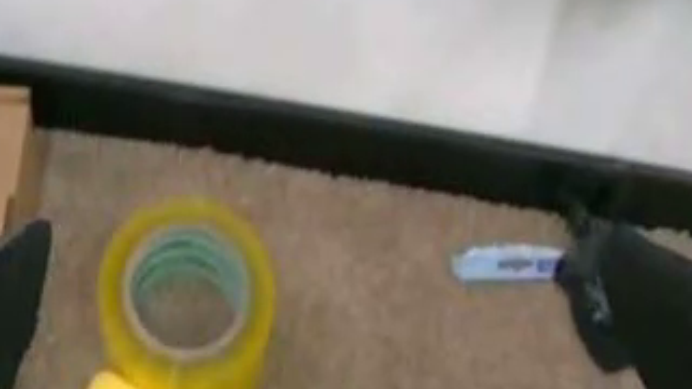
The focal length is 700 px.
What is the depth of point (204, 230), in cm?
50.7
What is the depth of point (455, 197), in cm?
60.0
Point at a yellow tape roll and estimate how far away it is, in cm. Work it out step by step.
Location: (189, 236)
Opposite edges: (98, 284), (270, 327)
Span in pixels = sqrt((270 - 98)^2 + (327 - 284)^2) = 177 px
Physical span: about 11.9 cm
Depth = focal length * physical span / span in pixels = 700 * 11.9 / 177 = 47.1 cm
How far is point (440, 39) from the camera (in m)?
0.516
